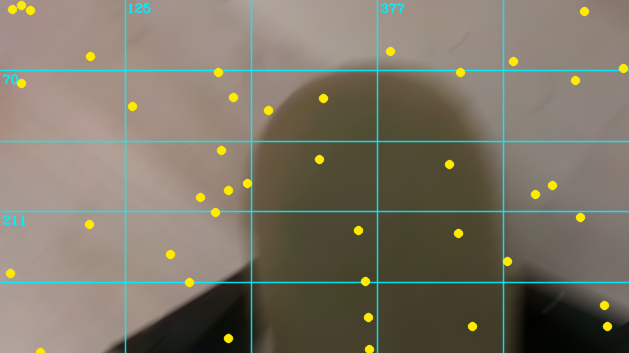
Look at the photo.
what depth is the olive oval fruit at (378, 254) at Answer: 7.8cm
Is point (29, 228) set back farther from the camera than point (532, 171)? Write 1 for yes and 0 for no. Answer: 1
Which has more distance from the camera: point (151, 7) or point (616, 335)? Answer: point (151, 7)
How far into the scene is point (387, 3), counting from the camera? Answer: 12.1cm
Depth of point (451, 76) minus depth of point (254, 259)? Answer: 3.1cm
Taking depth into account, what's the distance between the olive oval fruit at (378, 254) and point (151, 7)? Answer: 10.2cm
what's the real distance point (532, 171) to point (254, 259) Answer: 6.9cm
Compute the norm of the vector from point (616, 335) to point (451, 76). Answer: 7.0cm
